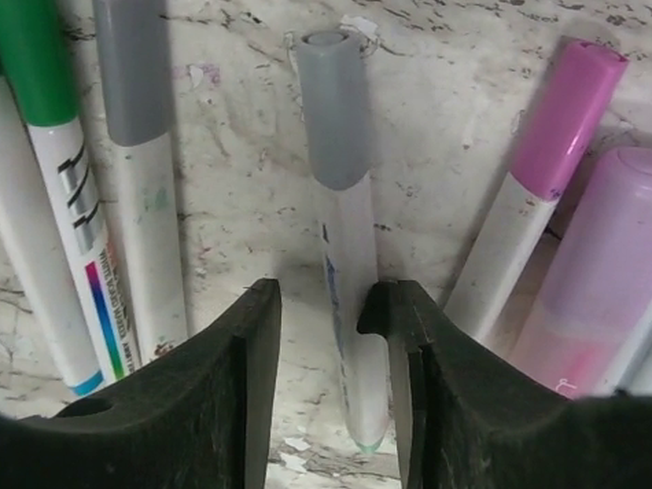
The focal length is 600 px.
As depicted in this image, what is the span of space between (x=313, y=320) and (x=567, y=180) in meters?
0.077

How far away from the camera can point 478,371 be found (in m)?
0.087

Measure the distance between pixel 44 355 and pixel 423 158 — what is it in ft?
0.421

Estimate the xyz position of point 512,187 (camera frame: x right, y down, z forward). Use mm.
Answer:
(40, -12, 126)

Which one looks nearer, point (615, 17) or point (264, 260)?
point (615, 17)

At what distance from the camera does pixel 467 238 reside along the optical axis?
0.142m

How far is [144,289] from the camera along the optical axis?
0.485 ft

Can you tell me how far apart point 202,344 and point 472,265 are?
6.9cm

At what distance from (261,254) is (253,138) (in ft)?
0.107

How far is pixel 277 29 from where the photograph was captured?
0.117 m

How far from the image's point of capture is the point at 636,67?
11.3cm

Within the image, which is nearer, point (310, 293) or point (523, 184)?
point (523, 184)

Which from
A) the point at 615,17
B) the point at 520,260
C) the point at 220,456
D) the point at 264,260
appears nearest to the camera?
the point at 220,456

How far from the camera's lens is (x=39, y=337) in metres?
0.179

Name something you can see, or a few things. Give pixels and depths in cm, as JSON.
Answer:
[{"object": "pink cap", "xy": [566, 118], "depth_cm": 11.2}, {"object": "grey cap", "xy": [133, 63], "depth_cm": 11.7}, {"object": "lilac highlighter", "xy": [627, 256], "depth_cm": 11.9}]

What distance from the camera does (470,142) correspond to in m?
0.127

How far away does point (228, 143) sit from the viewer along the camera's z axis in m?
0.133

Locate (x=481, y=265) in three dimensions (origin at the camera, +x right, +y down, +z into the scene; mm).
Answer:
(37, 5, 139)
